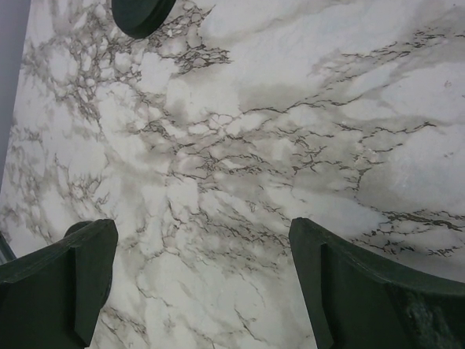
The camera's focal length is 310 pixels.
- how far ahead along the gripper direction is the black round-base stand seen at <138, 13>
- 10.0 in.
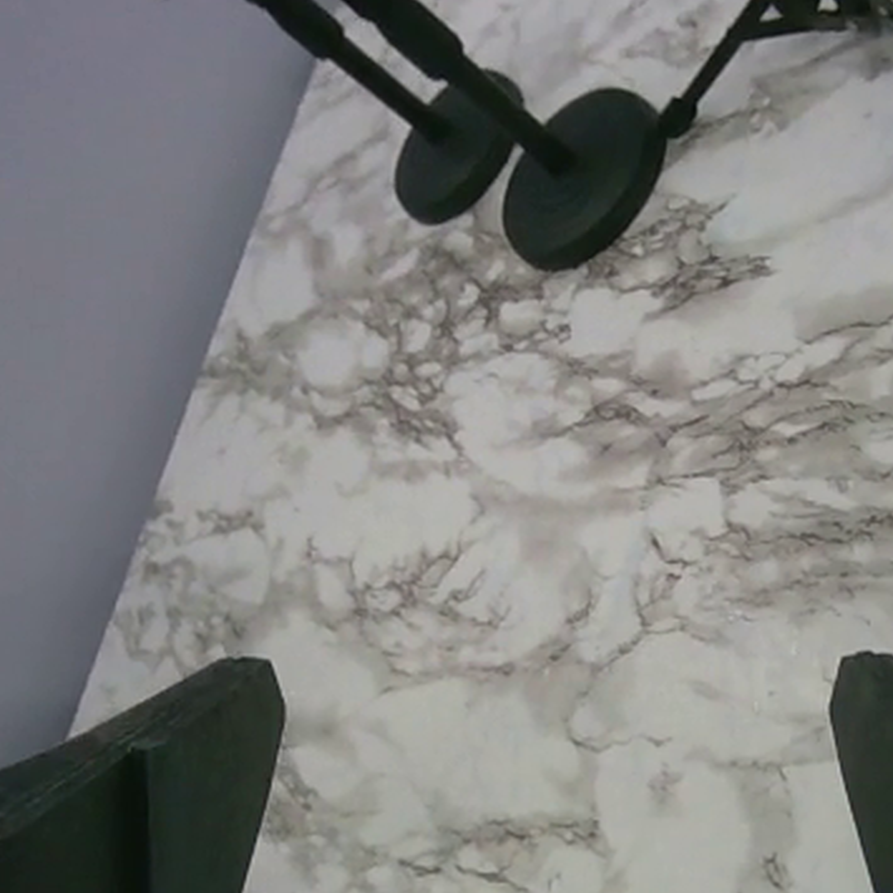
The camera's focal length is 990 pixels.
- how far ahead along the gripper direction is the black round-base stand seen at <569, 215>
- 15.9 in.
